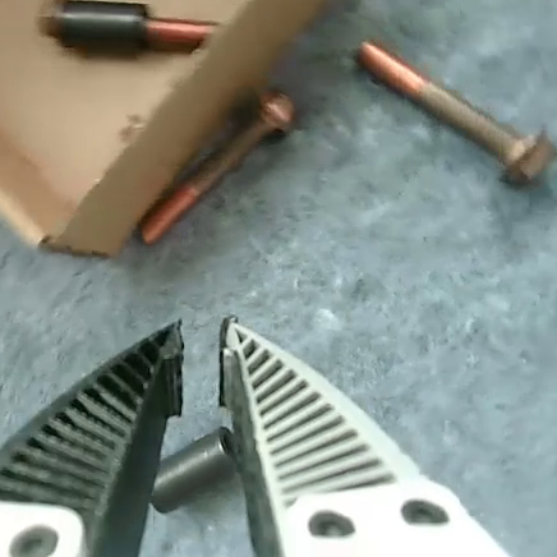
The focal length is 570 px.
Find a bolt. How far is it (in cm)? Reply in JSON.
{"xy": [215, 167], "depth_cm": 21.5}
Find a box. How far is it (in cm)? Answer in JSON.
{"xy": [228, 59], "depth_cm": 18.9}
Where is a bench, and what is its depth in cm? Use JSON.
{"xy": [419, 328], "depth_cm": 19.5}
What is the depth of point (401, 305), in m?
0.20
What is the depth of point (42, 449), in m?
0.09
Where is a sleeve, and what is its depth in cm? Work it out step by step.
Position in the image: (192, 470)
Opposite edges: (181, 449), (205, 491)
Size in pixels = √((205 - 181)² + (491 - 449)²) = 48 px
Real size ≈ 1.6 cm
Distance from the camera = focal length · real size / size in pixels = 570 · 1.6 / 48 = 19.0 cm
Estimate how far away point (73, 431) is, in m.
0.10
